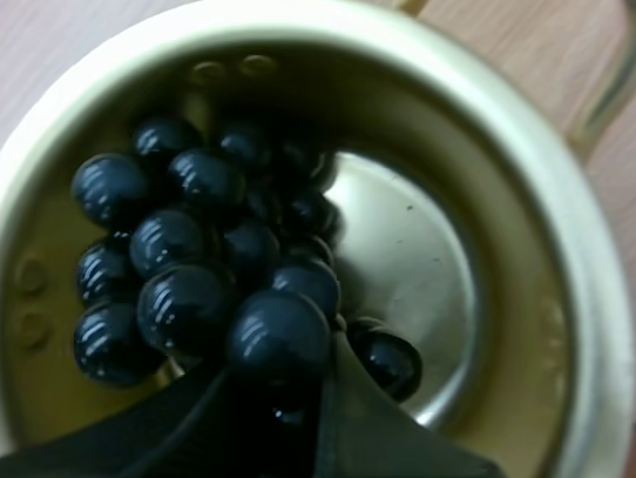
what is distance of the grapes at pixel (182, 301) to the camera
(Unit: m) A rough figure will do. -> Around 0.10 m
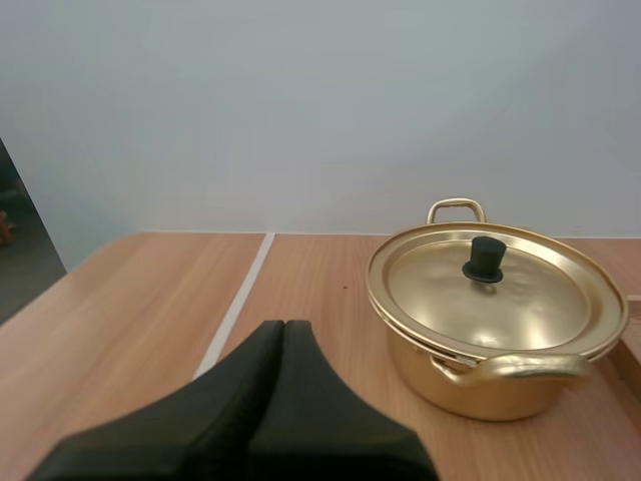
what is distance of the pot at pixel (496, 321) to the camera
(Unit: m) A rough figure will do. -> Around 0.24 m
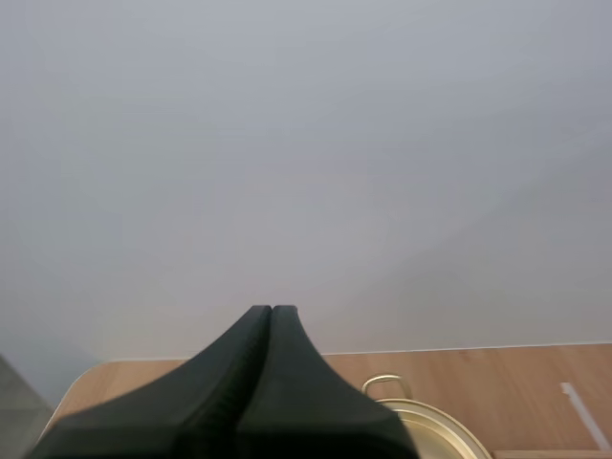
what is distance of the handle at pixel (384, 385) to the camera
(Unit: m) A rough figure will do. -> Around 0.49 m
